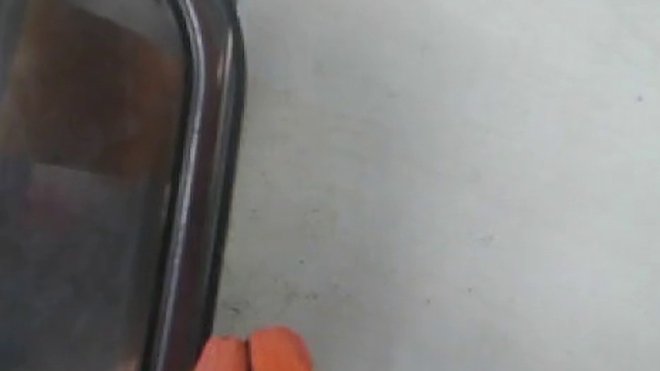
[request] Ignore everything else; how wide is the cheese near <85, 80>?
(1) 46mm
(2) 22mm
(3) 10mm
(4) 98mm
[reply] (1)
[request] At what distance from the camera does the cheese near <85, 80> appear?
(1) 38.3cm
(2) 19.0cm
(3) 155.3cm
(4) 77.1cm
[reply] (2)
